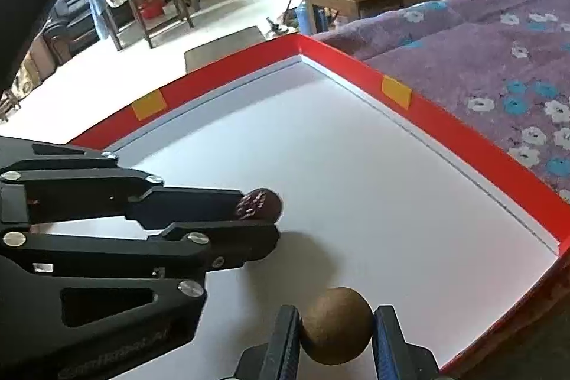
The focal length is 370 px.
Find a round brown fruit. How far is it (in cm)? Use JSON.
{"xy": [337, 324], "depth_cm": 10.8}
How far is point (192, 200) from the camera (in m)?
0.144
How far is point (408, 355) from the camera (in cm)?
8.9
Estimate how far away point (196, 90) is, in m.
0.259
